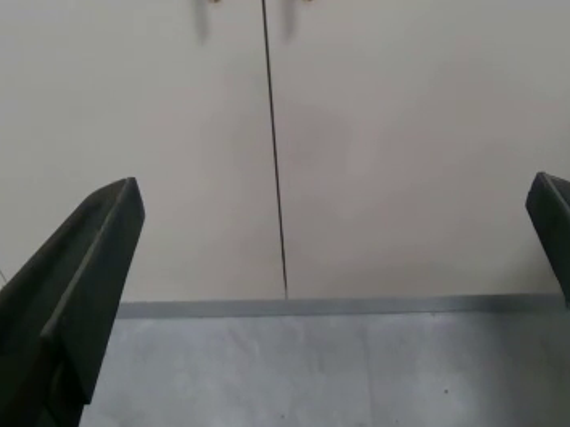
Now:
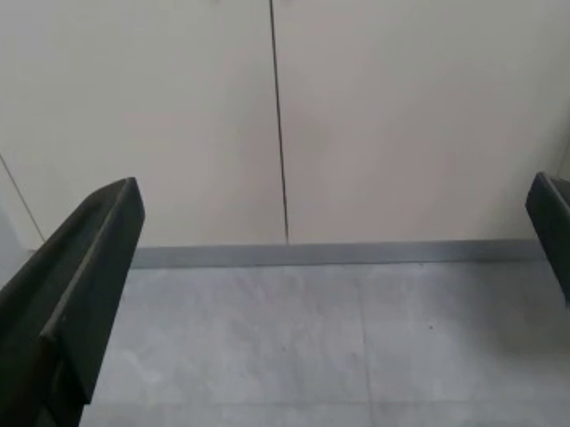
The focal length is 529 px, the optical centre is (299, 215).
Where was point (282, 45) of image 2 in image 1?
[280, 92]
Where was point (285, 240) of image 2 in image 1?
[283, 295]
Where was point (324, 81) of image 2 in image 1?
[329, 131]
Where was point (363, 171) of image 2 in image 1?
[372, 225]
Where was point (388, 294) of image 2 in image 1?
[398, 350]
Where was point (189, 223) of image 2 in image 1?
[176, 278]
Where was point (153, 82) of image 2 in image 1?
[131, 133]
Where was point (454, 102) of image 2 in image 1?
[479, 153]
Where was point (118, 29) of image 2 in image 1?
[87, 75]
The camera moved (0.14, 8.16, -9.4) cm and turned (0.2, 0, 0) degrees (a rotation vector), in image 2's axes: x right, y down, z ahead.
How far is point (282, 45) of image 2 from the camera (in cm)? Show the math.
Match in image 1: (280, 92)
Lens distortion: small
Without the rotation = (280, 92) rotated by (-0.2, 0, 0) degrees = (280, 94)
Shift in y = 94 − 45 = 49 px
Pixels from centre = 94 − 215 = -121 px
Depth = (focal length × move down − pixels from centre × move ahead) ÷ shift = (529 × 8.16 − (-121) × (-9.4)) ÷ 49 = (4316.64 − 1137.4) ÷ 49 = 3179.24 ÷ 49 = 64.9 cm
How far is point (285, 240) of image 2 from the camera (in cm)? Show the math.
Match in image 1: (283, 295)
Lens distortion: small
Without the rotation = (283, 295) rotated by (-0.2, 0, 0) degrees = (283, 297)
Shift in y = 297 − 240 = 57 px
Pixels from centre = 297 − 215 = 82 px
Depth = (focal length × move down − pixels from centre × move ahead) ÷ shift = (529 × 8.16 − 82 × (-9.4)) ÷ 57 = (4316.64 − (-770.8)) ÷ 57 = 5087.44 ÷ 57 = 89.3 cm
